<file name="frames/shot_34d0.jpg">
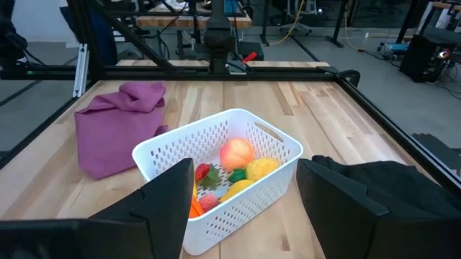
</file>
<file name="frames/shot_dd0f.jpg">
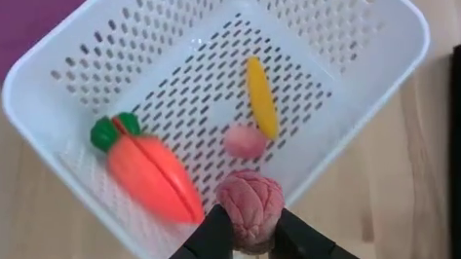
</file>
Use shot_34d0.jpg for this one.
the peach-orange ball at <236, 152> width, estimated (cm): 5.5
